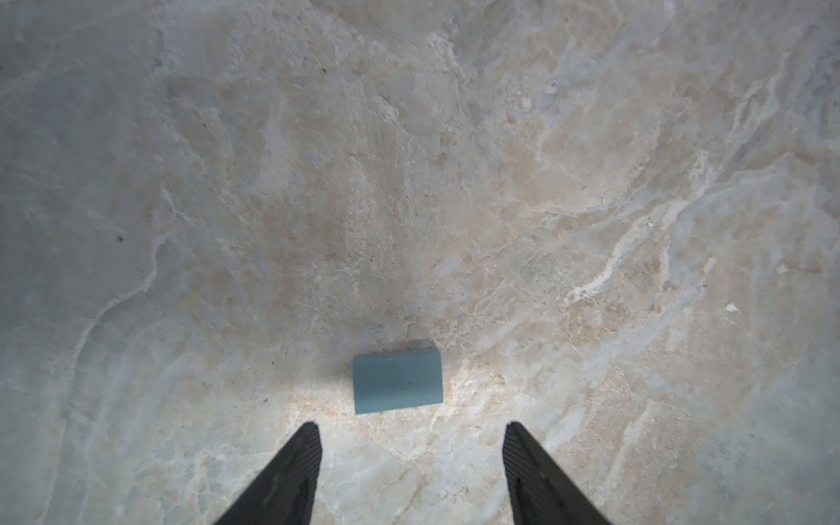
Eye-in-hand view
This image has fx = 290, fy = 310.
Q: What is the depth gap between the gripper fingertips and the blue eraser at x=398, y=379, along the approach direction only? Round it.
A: Something like 4 centimeters.
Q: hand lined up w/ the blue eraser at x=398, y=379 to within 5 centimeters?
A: yes
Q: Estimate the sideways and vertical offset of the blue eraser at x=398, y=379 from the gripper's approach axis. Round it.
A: Move 1 centimeter left and 2 centimeters down.
